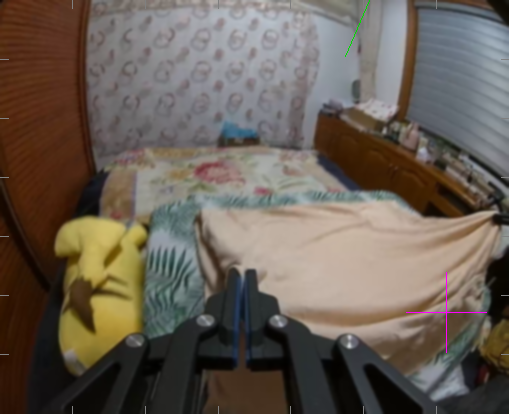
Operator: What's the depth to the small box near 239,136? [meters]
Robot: Maybe 1.97 m.
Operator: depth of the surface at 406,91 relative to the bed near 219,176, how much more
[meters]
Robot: 0.39 m.
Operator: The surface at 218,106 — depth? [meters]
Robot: Estimated at 1.92 m.
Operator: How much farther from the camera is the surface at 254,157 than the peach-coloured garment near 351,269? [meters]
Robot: by 1.13 m
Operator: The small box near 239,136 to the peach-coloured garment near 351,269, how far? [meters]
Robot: roughly 1.85 m
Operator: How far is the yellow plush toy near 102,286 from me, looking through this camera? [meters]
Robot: It's roughly 0.32 m from the lens.
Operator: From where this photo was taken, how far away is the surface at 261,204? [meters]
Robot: The camera is 0.45 m from the surface at 261,204.
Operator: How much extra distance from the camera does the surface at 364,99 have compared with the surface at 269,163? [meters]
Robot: The surface at 364,99 is farther by 0.53 m.
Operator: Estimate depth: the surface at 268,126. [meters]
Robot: That's 2.14 m.
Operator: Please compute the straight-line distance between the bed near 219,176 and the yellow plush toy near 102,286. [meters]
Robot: Somewhere around 0.89 m.
